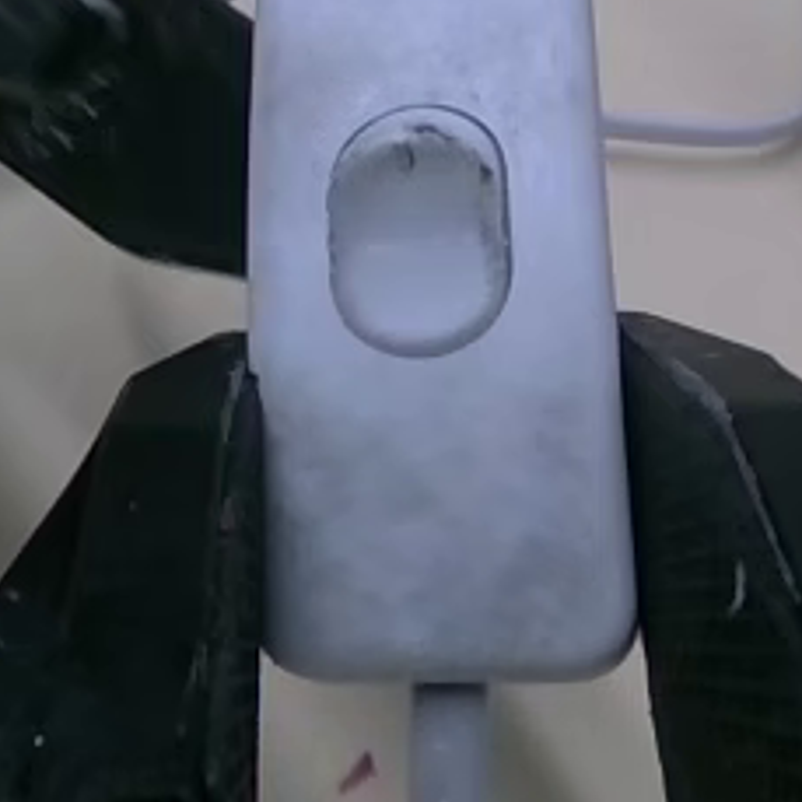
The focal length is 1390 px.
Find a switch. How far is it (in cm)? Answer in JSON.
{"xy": [432, 323], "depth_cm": 9.1}
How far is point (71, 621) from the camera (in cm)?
6.8
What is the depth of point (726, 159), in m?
0.279
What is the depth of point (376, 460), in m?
0.089
